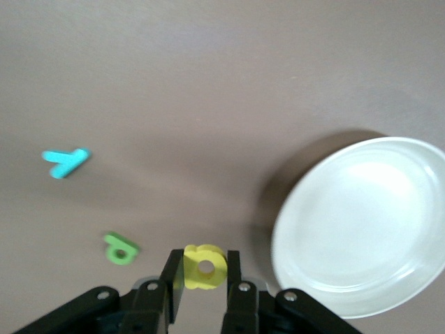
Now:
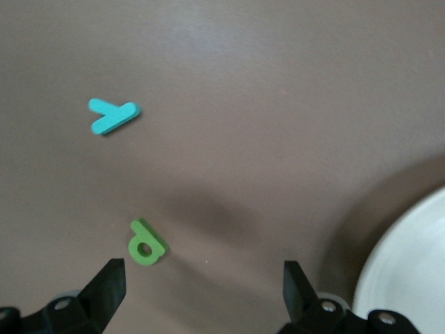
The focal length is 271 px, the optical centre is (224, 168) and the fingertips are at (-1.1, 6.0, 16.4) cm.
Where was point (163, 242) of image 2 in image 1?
[135, 245]
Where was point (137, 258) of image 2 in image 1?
[116, 261]
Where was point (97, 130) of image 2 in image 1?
[56, 175]
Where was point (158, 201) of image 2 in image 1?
[122, 216]
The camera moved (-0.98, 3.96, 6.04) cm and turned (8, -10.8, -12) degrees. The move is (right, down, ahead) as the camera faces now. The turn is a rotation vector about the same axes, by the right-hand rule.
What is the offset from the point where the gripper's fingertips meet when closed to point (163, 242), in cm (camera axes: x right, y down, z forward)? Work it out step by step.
Match in image 1: (135, 245)
Lens distortion: small
Without the rotation = (135, 245) rotated by (-8, 10.8, 12) degrees = (168, 267)
Shift in y = 267 - 242 = 25 px
Pixels from centre = 267 - 168 = 99 px
Depth = (focal length · move down - pixels from centre · move ahead) / shift = (271 · 3.96 - 99 · 6.04) / 25 = (1073.16 - 597.96) / 25 = 475.2 / 25 = 19.0 cm
Right of the camera = (x - centre x) · depth / focal length = (163 - 224) · 19.0 / 271 = -4.3 cm
Down from the camera = (y - centre y) · depth / focal length = (242 - 168) · 19.0 / 271 = 5.2 cm
From the fingertips = (right, down, depth) - fingertips = (-4.3, 5.2, 19.0) - (-1.1, 6.0, 16.4) = (-3.2, -0.8, 2.6) cm
Between the fingers? no
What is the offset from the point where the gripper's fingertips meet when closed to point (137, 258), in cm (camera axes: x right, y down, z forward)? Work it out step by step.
Match in image 1: (116, 261)
Lens distortion: small
Without the rotation = (116, 261) rotated by (-8, 10.8, 12) degrees = (147, 278)
Shift in y = 278 - 258 = 20 px
Pixels from centre = 278 - 168 = 110 px
Depth = (focal length · move down - pixels from centre · move ahead) / shift = (271 · 3.96 - 110 · 6.04) / 20 = (1073.16 - 664.4) / 20 = 408.76 / 20 = 20.4 cm
Right of the camera = (x - centre x) · depth / focal length = (137 - 224) · 20.4 / 271 = -6.5 cm
Down from the camera = (y - centre y) · depth / focal length = (258 - 168) · 20.4 / 271 = 6.8 cm
From the fingertips = (right, down, depth) - fingertips = (-6.5, 6.8, 20.4) - (-1.1, 6.0, 16.4) = (-5.4, 0.8, 4.0) cm
Between the fingers? no
